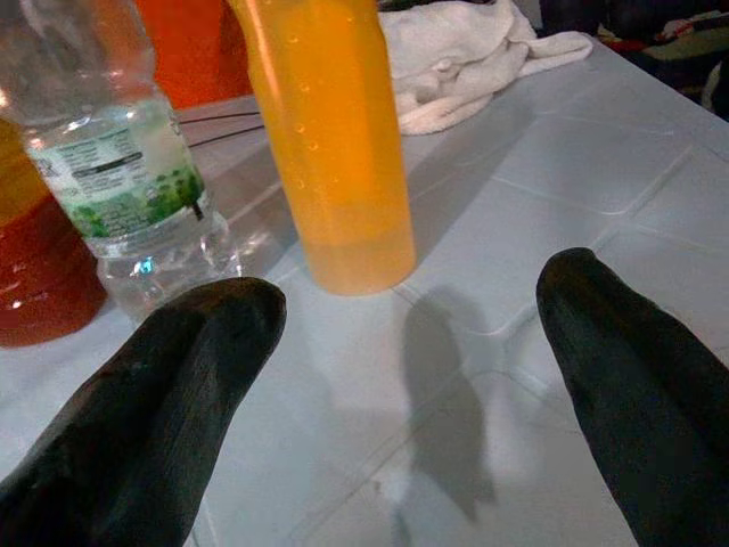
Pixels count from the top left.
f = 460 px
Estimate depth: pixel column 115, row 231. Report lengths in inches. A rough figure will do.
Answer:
7
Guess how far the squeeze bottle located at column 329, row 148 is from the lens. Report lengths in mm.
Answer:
170
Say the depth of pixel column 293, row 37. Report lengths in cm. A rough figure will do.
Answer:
15
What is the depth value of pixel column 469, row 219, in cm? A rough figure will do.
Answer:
24
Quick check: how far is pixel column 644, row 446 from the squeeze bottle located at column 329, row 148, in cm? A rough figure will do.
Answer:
14
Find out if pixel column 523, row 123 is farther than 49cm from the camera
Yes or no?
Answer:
No.
